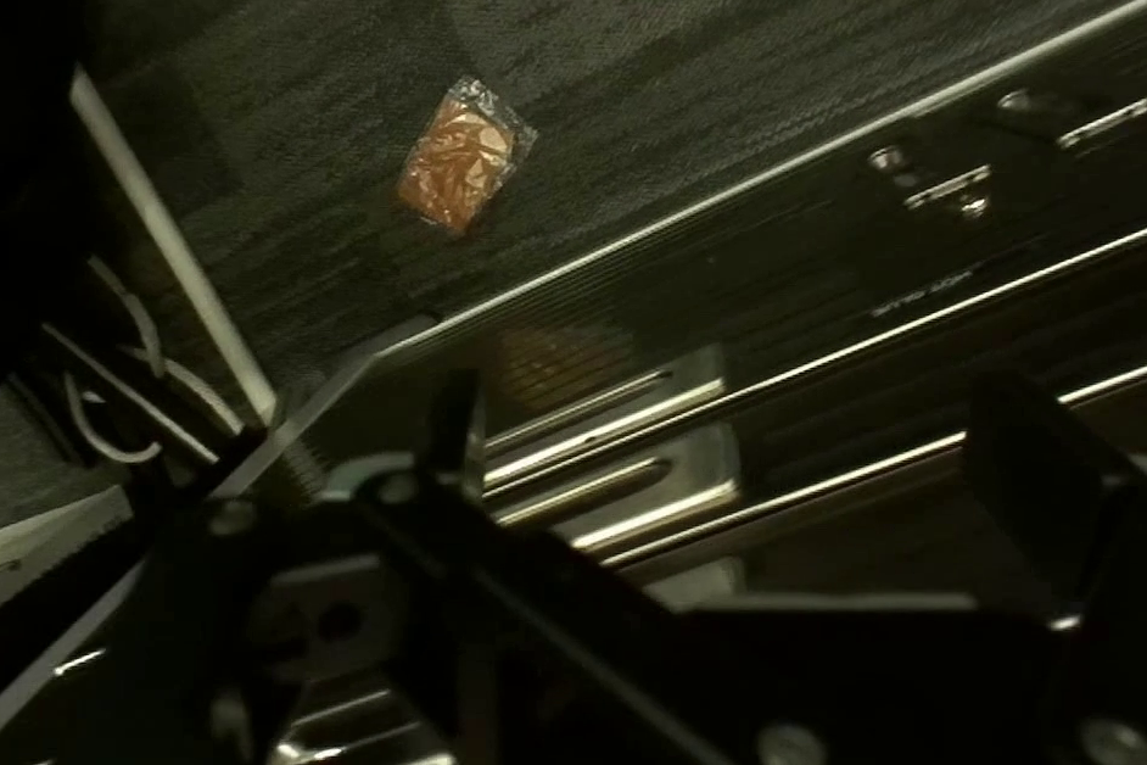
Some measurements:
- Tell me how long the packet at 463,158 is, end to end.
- Around 18.7 cm
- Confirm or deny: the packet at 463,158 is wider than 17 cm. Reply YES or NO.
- NO
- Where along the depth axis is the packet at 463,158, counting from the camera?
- Around 118.1 cm
